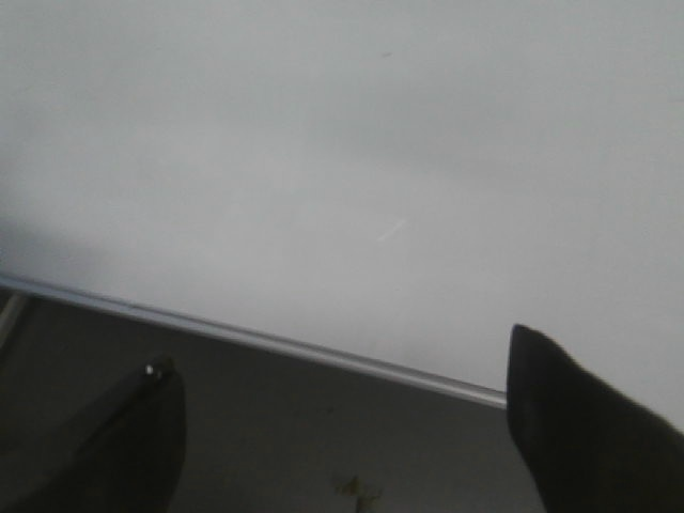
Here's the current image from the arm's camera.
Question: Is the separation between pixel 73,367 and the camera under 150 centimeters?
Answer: yes

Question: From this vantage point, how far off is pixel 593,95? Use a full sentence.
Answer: From the viewpoint of this photo, pixel 593,95 is 29.5 centimeters away.

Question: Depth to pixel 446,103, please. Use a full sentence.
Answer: The camera is separated from pixel 446,103 by 31.7 centimeters.

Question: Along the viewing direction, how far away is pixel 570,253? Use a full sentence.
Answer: The camera sees pixel 570,253 at a depth of 34.7 centimeters.

